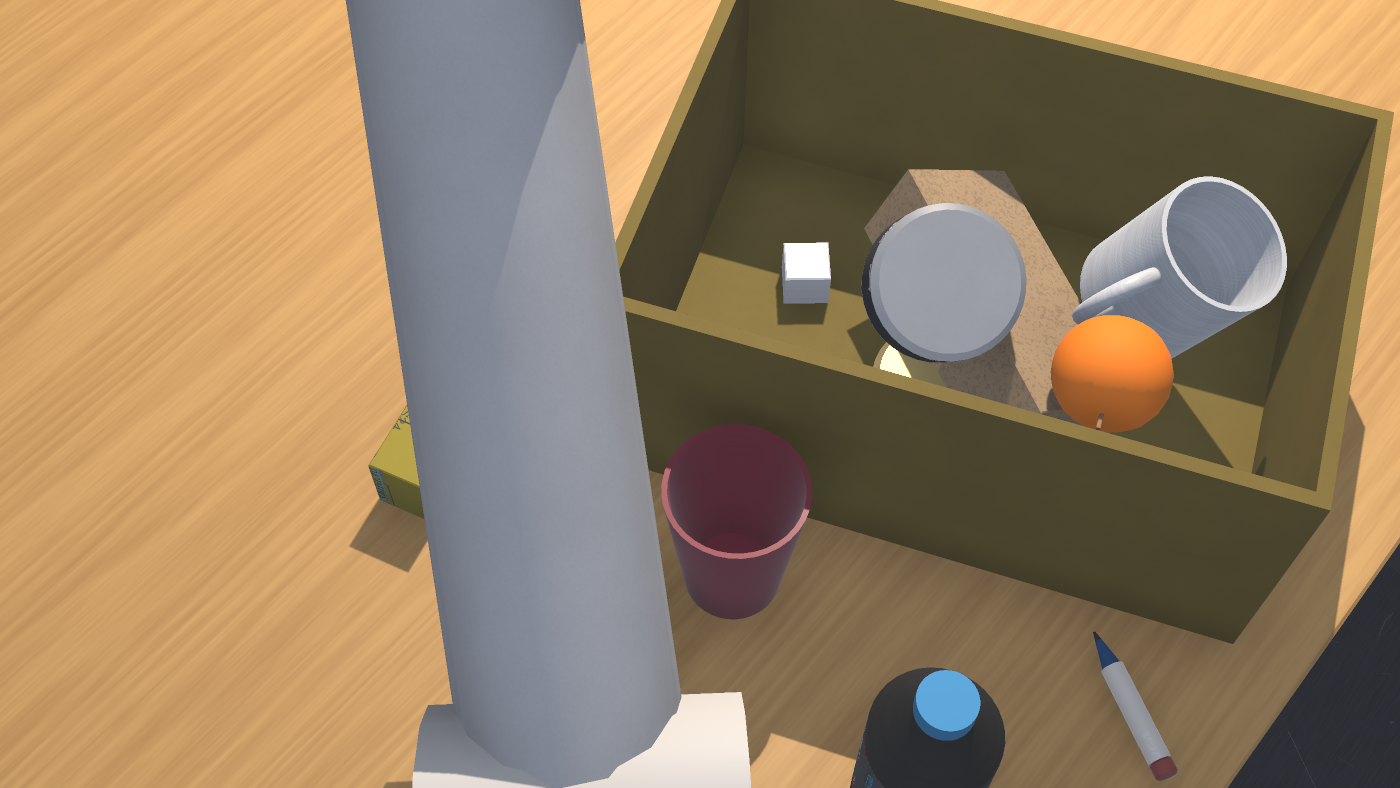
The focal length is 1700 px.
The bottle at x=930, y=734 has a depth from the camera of 79 cm.
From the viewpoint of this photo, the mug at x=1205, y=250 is 98 cm away.
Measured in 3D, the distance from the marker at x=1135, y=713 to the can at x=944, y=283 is 26 cm.
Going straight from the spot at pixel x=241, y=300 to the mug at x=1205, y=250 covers 59 cm.
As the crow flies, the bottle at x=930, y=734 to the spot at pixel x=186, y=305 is 56 cm.
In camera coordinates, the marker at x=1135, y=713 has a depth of 93 cm.
